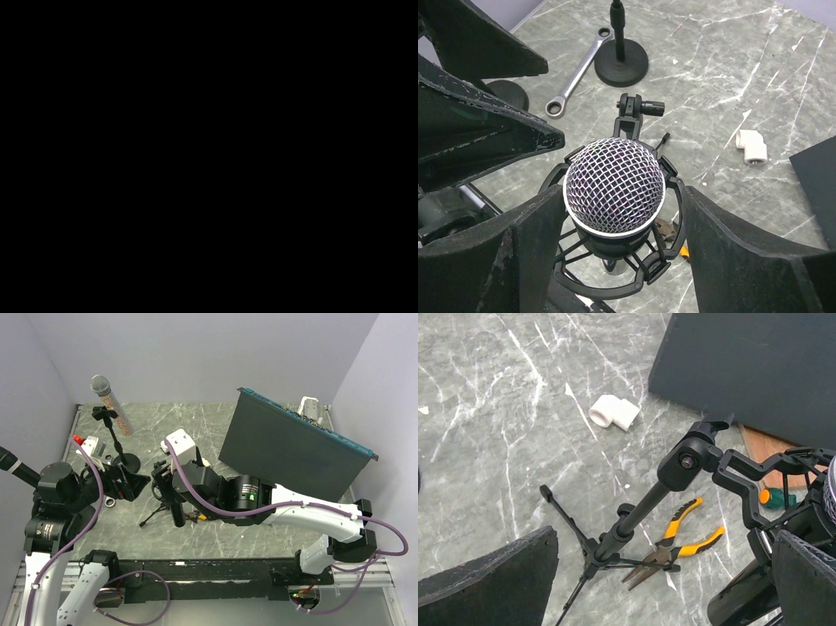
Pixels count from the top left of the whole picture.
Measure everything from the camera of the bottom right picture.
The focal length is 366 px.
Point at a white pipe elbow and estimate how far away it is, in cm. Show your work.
Pixel: (613, 414)
Edge pixels: (595, 401), (631, 424)
Span in the image = sqrt((631 - 595)**2 + (424 - 401)**2) = 43 px
Actual span ~ 5.7 cm
Depth = focal length * actual span / span in the image = 366 * 5.7 / 43 = 48.5 cm
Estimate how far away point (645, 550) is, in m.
0.47
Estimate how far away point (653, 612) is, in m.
0.45
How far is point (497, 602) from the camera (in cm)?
9.9
